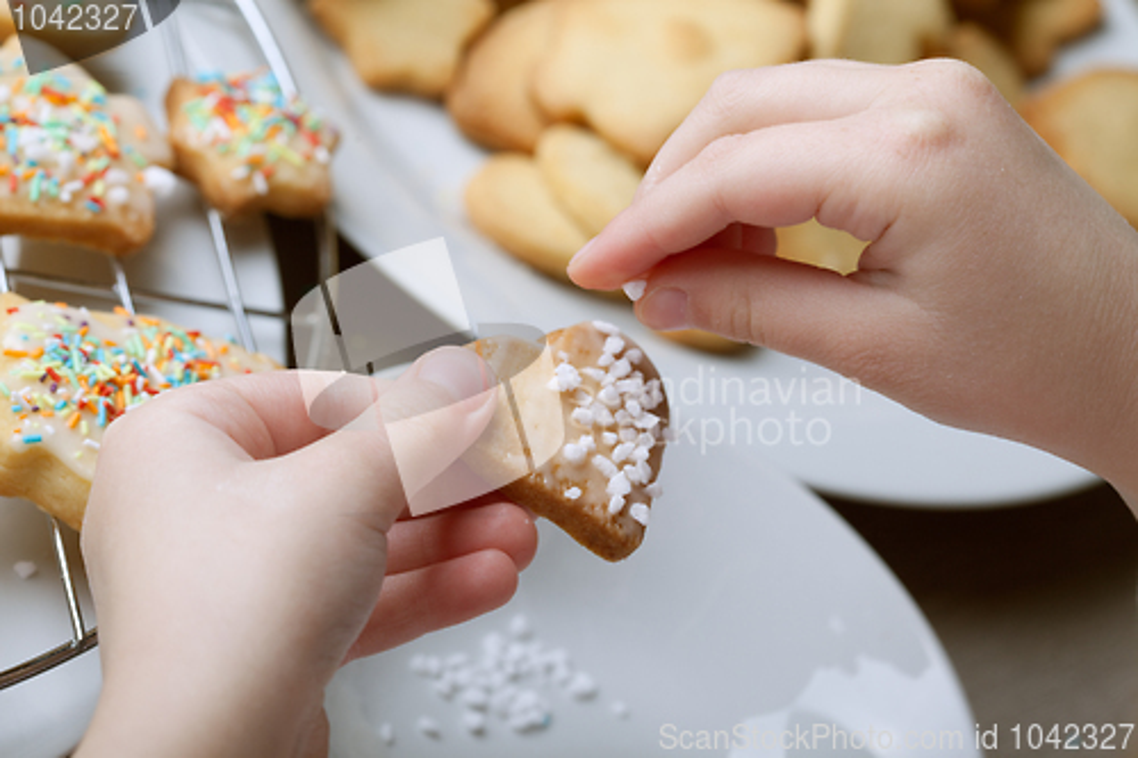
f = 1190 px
Judging by eye, the piece of cookie at (581, 433) is 260 millimetres from the camera.
Looking through the camera, the round white plate at (693, 636) is about 320 millimetres away.
The distance from the camera to pixel (14, 358) comes out to 280 millimetres.
Comparing pixel (64, 577) with pixel (251, 67), the nearer to the camera is pixel (64, 577).
